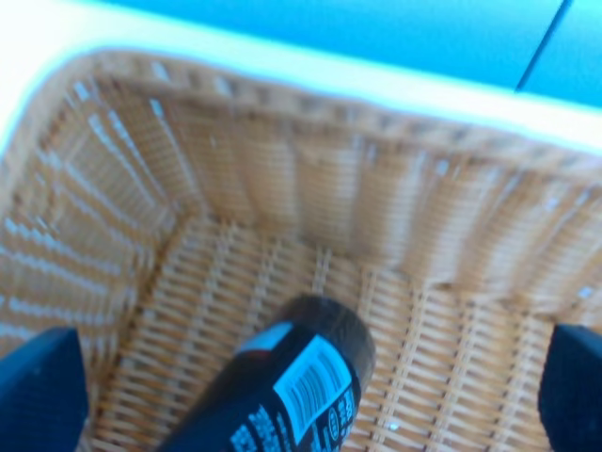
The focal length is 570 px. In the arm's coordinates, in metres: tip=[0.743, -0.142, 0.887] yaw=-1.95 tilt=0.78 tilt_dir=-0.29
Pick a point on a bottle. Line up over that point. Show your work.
Bottle: at (287, 395)
Going straight down, the gripper lands at: (323, 398)
Offset right in the image ≈ -0.011 m
Offset up in the image ≈ 0.000 m
Image right, in the arm's axes = (cos(yaw), sin(yaw)) = (cos(-1.95), sin(-1.95)) = (-0.370, -0.929)
Image up, in the arm's axes = (-sin(yaw), cos(yaw)) = (0.929, -0.370)
Move = offset right × image right + offset up × image up = -0.011 × (-0.370, -0.929) + 0.000 × (0.929, -0.370) = (0.004, 0.010) m
Target = tip + move = (0.743, -0.142) + (0.004, 0.010) = (0.747, -0.132) m
Distance to move = √(0.004² + 0.010²) = 0.011 m
Lined up before the move (within 0.02 m)? 0.011 < 0.02, so yes
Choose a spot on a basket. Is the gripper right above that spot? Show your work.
Basket: at (181, 195)
Going straight down, the gripper lands at: (323, 398)
Offset right in the image ≈ -0.064 m
Offset up in the image ≈ 0.093 m
Image right, in the arm's axes = (cos(yaw), sin(yaw)) = (cos(-1.95), sin(-1.95)) = (-0.370, -0.929)
Image up, in the arm's axes = (-sin(yaw), cos(yaw)) = (0.929, -0.370)
Move = offset right × image right + offset up × image up = -0.064 × (-0.370, -0.929) + 0.093 × (0.929, -0.370) = (0.110, 0.025) m
Target = tip + move = (0.743, -0.142) + (0.110, 0.025) = (0.853, -0.117) m
Distance to move = √(0.110² + 0.025²) = 0.113 m
Lined up (within 0.02 m)? 0.113 ≥ 0.02, so no
